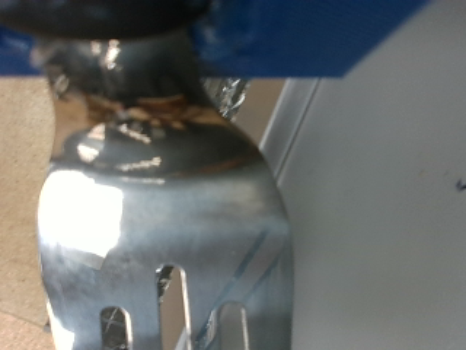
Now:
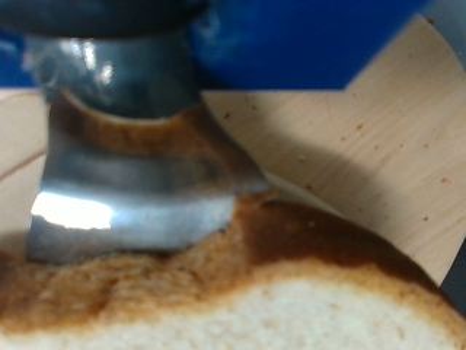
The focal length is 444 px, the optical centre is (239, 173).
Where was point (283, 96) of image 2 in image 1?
out of view
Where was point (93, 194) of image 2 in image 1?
out of view
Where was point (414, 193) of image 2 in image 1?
out of view
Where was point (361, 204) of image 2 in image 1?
out of view
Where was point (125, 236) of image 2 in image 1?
out of view
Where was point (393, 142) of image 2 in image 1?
out of view
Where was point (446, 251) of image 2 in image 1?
out of view
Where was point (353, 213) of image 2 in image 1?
out of view
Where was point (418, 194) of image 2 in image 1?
out of view
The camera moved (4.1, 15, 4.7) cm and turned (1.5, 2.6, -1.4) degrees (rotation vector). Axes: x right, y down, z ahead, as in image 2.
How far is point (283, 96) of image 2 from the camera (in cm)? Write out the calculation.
Same point in image 1: out of view, so can't triangulate
Depth by eye ~ 10.9 cm
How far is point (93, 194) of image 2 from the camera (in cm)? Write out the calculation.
Same point in image 1: out of view, so can't triangulate
Depth by eye ~ 7.6 cm
